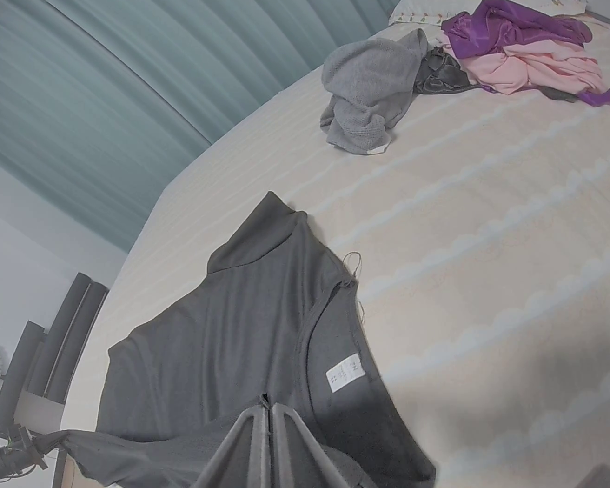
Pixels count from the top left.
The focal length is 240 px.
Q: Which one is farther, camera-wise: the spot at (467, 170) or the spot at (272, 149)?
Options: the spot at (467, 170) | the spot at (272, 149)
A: the spot at (272, 149)
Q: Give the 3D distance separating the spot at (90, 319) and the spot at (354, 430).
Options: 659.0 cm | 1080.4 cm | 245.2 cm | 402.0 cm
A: 245.2 cm
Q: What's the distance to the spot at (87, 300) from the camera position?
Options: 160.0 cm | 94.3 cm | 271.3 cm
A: 160.0 cm
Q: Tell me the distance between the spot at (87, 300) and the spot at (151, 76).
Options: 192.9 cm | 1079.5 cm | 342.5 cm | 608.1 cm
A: 192.9 cm
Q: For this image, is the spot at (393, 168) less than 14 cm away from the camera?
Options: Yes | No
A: No
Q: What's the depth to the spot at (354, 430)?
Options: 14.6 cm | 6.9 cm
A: 14.6 cm
